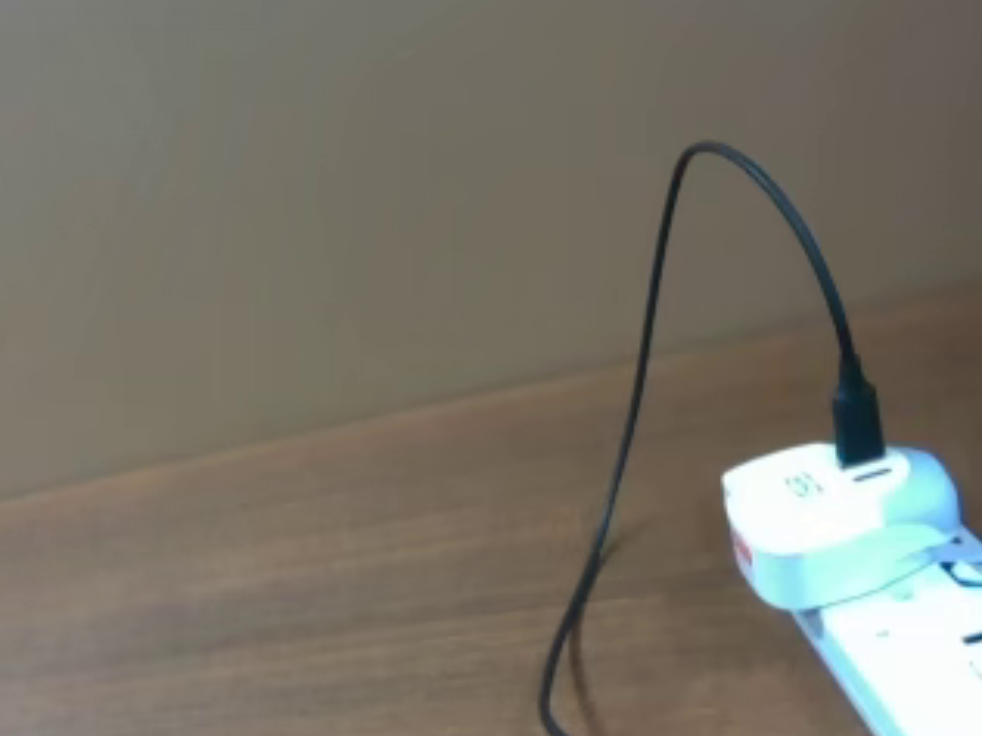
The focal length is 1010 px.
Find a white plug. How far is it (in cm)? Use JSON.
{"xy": [837, 526], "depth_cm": 31.7}
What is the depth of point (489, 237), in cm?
59.2
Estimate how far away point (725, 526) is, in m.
0.43
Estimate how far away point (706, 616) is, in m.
0.38
